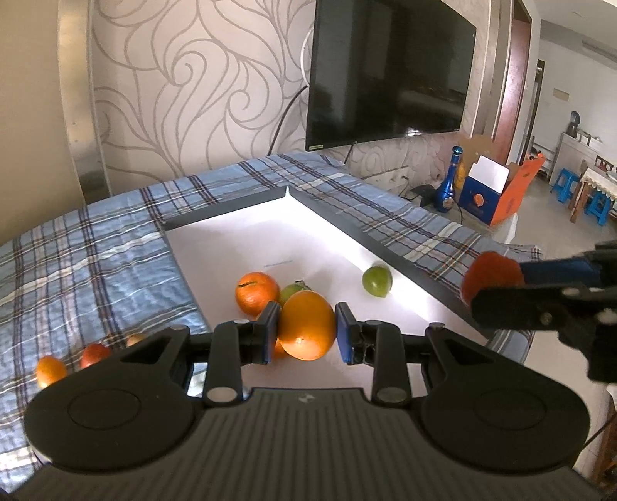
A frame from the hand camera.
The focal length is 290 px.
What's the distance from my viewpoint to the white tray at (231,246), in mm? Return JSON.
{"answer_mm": 320}

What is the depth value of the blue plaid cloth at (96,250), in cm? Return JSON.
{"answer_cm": 29.9}

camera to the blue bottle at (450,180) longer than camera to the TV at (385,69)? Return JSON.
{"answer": true}

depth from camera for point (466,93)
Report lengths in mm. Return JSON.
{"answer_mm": 1051}

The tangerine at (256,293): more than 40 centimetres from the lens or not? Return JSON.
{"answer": false}

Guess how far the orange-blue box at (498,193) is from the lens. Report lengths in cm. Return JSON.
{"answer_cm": 108.8}

